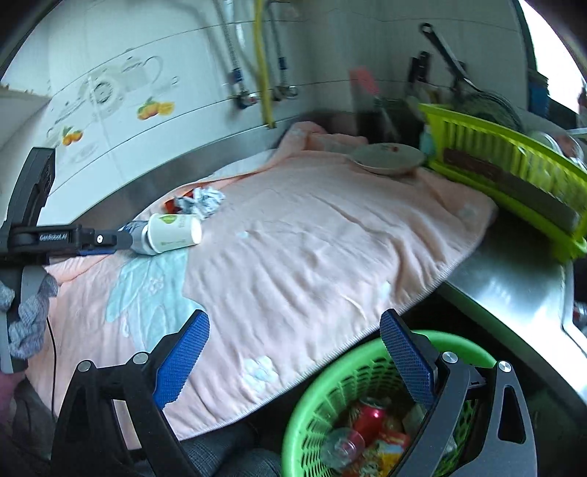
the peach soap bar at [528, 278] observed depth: not in frame
the green basket at [330, 404] distance from lens: 22.8 cm
measured depth of the surface at [426, 95]: 43.5 cm
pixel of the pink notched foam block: can't see any pink notched foam block
